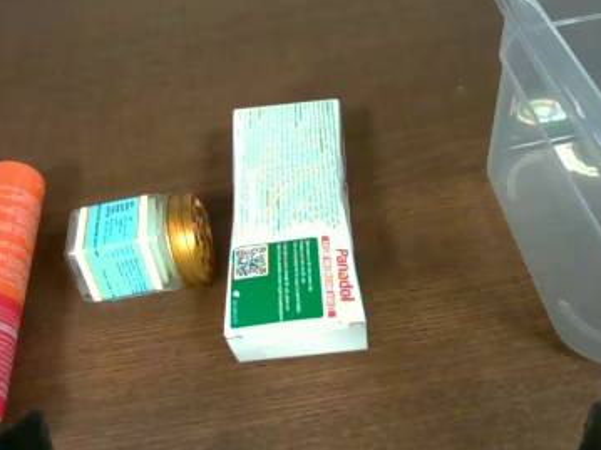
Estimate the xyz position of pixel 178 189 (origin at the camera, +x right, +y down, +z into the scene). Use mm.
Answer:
(-61, -17, 277)

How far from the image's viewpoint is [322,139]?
0.791ft

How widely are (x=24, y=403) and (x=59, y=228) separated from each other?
0.089 m

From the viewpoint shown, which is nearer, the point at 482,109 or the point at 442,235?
the point at 442,235

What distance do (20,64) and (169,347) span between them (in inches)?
9.55

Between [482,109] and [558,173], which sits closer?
[558,173]

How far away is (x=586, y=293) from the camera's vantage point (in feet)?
0.631

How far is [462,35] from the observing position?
1.061ft

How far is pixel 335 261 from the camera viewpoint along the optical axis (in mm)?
204

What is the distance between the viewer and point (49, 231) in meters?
0.271

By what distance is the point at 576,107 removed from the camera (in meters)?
0.158

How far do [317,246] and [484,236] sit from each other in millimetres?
80

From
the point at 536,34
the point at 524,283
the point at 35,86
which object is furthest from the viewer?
the point at 35,86

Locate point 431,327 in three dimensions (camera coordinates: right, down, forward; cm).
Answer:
(5.3, 4.1, 21.5)

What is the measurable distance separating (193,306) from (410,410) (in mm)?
100

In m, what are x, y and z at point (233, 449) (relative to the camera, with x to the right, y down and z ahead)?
(-0.024, 0.082, 0.196)

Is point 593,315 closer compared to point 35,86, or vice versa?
point 593,315

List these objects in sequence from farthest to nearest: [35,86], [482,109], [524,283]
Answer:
1. [35,86]
2. [482,109]
3. [524,283]

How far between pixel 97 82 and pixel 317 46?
13.6cm

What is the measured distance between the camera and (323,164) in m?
0.231

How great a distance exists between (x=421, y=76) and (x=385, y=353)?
16.8 centimetres

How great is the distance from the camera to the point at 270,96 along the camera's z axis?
1.024 ft

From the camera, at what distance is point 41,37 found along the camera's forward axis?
37.8cm
